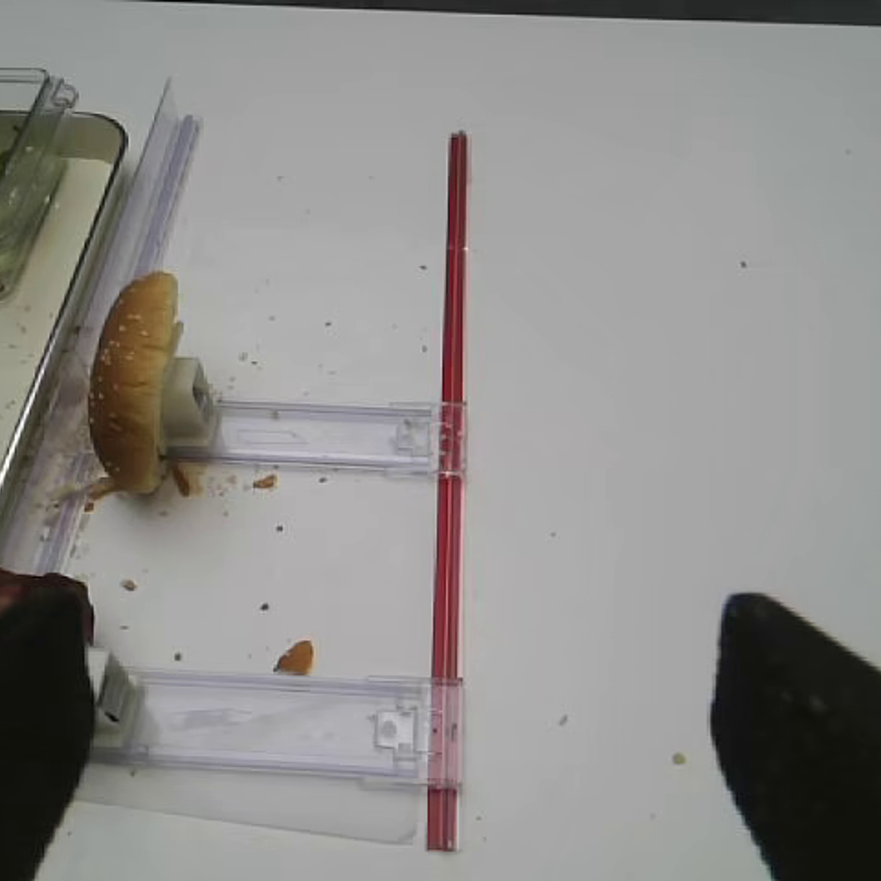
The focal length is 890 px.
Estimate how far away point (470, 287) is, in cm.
47.1
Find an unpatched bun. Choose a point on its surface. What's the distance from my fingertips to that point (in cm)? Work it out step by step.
Where the fingertips would meet: at (401, 660), depth ≈ 11.9 cm
Unpatched bun: at (133, 384), depth ≈ 33.7 cm
Ahead = object depth − fingertip depth = 33.7 − 11.9 = 21.8 cm
Right of the fingertips ≈ -10.1 cm
Down from the fingertips ≈ -4.4 cm
Distance = √(ahead² + right² + down²) = √(21.8² + (-10.1)² + (-4.4)²) = 24.4 cm
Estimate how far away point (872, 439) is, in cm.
41.4
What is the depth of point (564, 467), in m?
0.403
